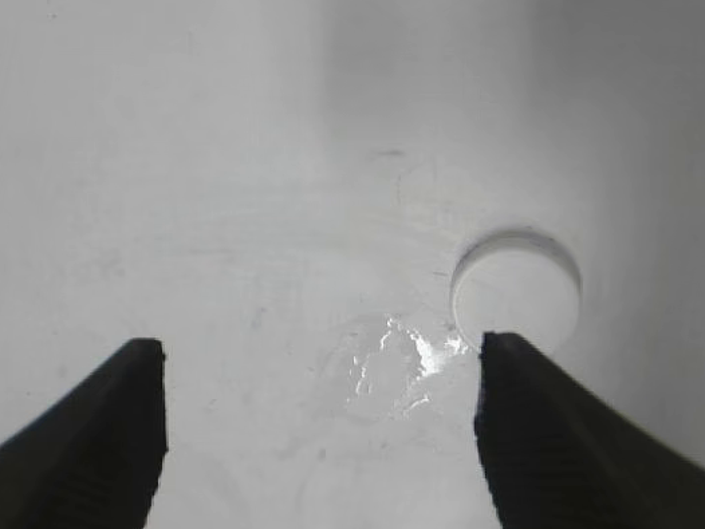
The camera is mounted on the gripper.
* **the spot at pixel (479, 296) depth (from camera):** 9 inches.
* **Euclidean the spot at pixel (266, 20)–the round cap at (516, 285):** 5 inches.
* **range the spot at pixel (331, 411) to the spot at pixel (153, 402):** 6 inches.
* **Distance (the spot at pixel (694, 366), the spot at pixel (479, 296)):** 3 inches.
